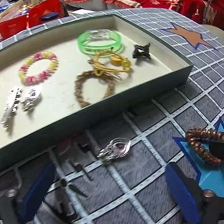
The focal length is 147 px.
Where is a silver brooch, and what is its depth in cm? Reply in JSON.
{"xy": [115, 148], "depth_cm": 13.6}
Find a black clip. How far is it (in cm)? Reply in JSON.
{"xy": [141, 51], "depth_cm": 20.0}
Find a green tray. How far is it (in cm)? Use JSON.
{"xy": [84, 116], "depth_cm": 12.6}
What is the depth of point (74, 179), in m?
0.120
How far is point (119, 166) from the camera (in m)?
0.128
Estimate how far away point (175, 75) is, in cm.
15.6
